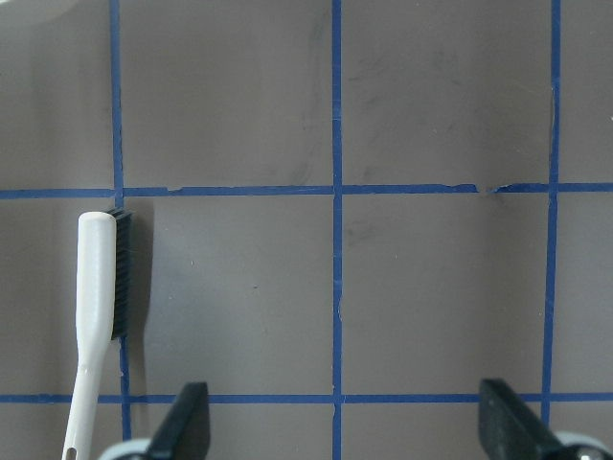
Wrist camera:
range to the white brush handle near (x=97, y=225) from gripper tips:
36.5 cm
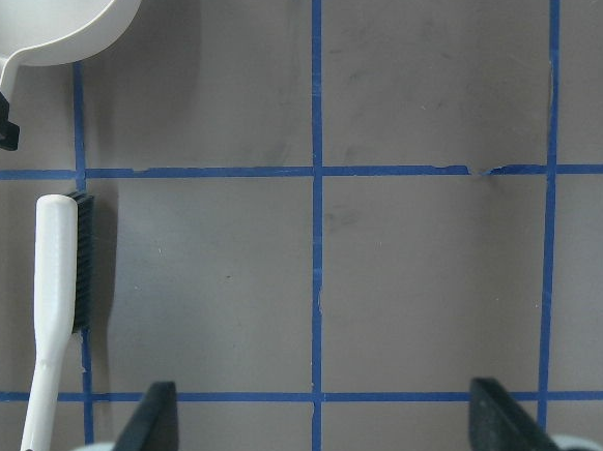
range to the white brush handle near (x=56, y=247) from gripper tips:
36.5 cm
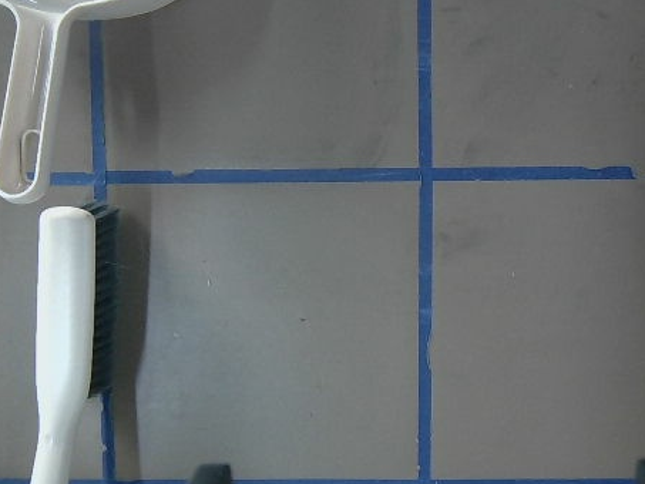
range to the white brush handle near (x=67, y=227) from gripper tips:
36.5 cm
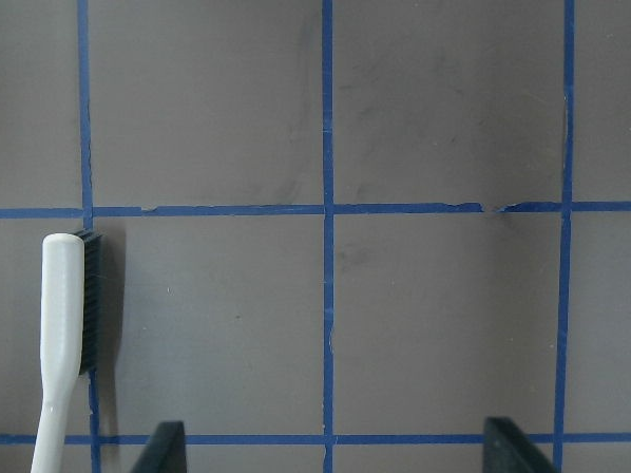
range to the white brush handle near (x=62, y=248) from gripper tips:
36.5 cm
